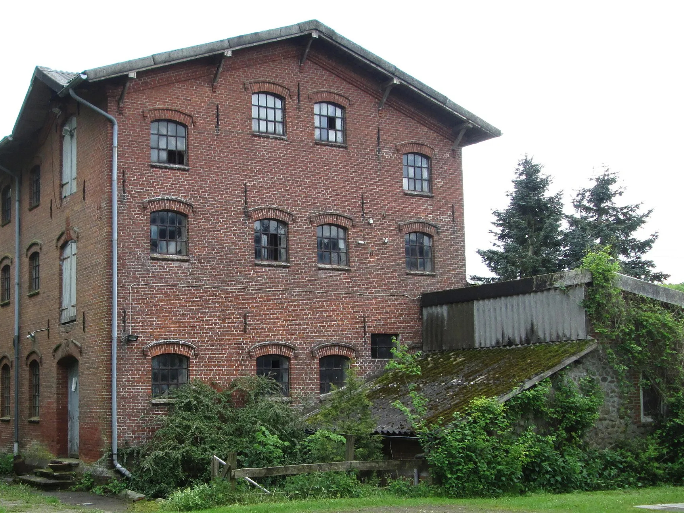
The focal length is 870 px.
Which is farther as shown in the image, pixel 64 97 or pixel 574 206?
pixel 574 206

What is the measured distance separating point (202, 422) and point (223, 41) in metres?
8.61

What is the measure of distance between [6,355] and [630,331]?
1680cm

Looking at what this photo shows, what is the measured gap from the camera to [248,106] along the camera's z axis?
20.8 m

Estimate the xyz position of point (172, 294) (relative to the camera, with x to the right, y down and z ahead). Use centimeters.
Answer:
(-377, 84, 1923)

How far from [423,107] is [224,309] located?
25.6 ft

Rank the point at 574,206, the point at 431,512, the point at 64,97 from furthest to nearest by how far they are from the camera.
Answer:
the point at 574,206
the point at 64,97
the point at 431,512

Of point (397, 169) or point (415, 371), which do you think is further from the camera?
point (397, 169)

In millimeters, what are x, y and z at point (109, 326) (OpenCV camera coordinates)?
(-4986, 1494, 18530)

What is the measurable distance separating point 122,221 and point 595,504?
11.2m

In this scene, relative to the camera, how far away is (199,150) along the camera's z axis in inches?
786

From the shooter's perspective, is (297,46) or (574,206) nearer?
(297,46)

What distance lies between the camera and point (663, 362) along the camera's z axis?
57.2 ft

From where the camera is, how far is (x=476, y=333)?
2020 centimetres

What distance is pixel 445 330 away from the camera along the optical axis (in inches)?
839

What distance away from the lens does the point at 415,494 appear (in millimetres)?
14994

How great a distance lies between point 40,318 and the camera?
22310 millimetres

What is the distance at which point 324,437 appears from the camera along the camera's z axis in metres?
16.5

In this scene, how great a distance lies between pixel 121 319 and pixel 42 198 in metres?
5.85

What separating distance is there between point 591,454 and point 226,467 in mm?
6842

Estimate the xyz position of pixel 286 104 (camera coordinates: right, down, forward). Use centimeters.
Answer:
(-136, -374, 2135)

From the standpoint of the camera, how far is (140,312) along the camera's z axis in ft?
61.7

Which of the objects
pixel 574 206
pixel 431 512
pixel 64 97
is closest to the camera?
pixel 431 512
